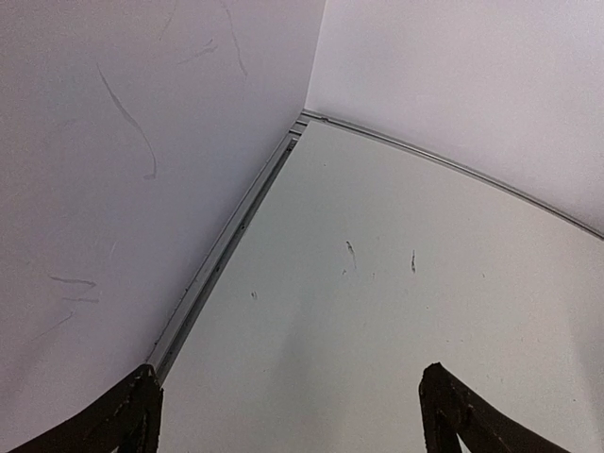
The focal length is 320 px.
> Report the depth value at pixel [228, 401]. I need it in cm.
18.4
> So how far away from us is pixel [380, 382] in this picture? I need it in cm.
20.6
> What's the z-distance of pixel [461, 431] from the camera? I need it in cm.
6.4
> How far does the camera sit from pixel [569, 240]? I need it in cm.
35.5
